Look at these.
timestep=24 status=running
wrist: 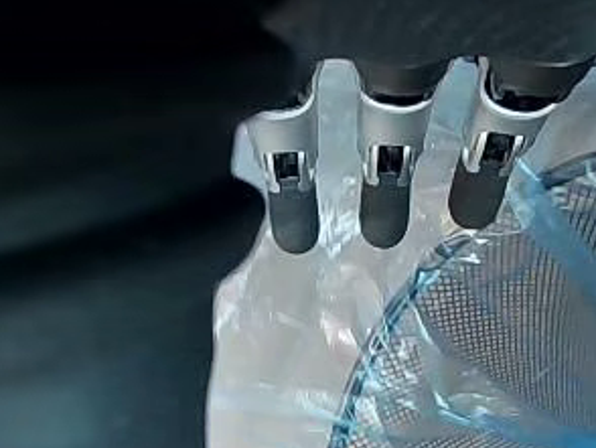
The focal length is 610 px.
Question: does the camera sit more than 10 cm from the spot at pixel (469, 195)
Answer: Yes.

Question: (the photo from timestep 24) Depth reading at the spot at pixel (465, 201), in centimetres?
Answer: Approximately 16.7 cm.

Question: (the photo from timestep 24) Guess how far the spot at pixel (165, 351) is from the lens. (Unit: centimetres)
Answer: Approximately 6.4 cm.

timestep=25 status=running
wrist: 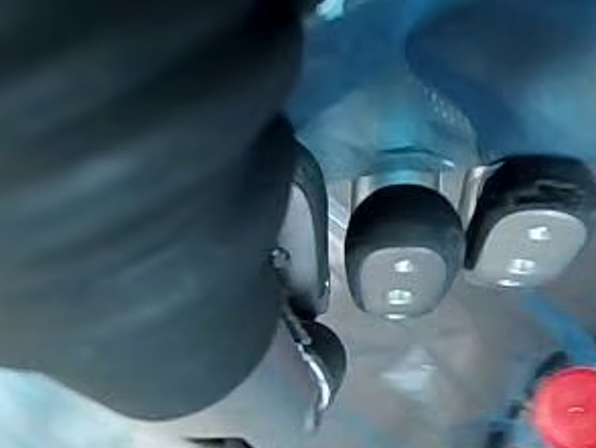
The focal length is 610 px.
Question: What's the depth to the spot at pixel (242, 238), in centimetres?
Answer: Approximately 7.1 cm.

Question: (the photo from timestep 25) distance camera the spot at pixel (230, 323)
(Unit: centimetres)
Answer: Approximately 7.8 cm.

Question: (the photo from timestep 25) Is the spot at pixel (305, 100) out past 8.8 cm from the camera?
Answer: Yes.

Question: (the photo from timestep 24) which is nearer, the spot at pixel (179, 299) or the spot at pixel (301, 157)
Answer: The spot at pixel (179, 299).

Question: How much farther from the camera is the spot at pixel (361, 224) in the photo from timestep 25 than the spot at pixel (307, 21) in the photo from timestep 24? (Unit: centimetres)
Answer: 3.4 cm.

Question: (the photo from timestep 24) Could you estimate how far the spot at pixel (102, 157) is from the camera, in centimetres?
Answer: Approximately 5.7 cm.

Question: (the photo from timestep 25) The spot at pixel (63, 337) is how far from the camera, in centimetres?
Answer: Approximately 7.2 cm.

